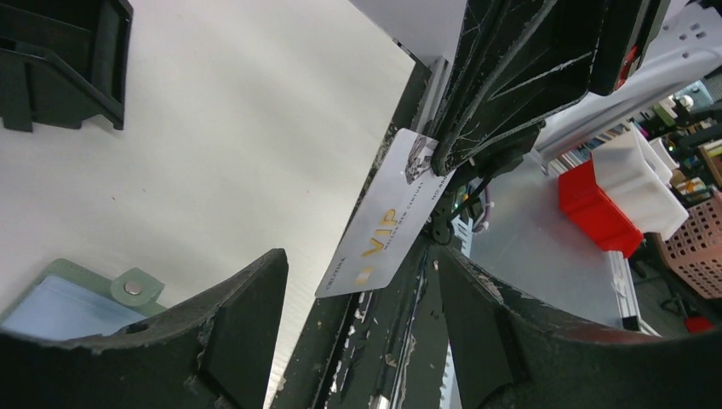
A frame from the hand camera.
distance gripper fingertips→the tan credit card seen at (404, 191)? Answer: 3.5 centimetres.
